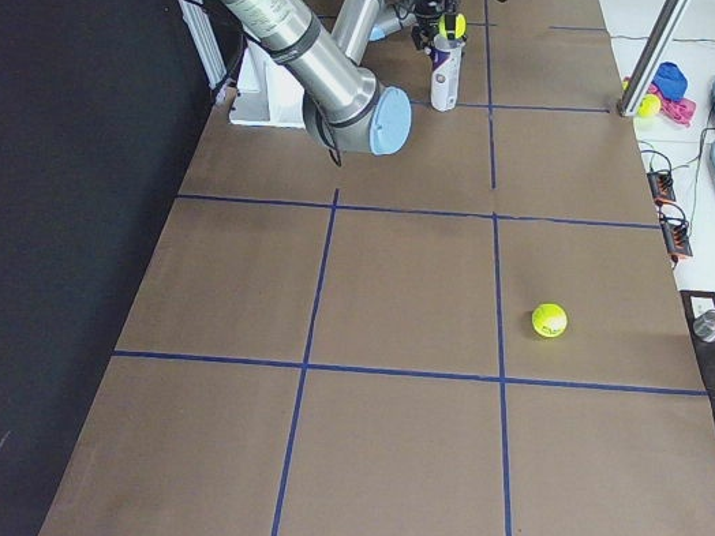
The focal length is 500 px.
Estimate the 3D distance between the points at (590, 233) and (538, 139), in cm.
32.3
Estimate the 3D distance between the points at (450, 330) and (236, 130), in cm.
81.9
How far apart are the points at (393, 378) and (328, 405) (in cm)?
13.7
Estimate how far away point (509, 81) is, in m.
1.527
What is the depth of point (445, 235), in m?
1.205
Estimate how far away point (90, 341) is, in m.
1.129
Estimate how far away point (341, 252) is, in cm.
117.8
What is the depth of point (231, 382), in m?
1.002
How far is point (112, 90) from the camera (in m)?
1.097
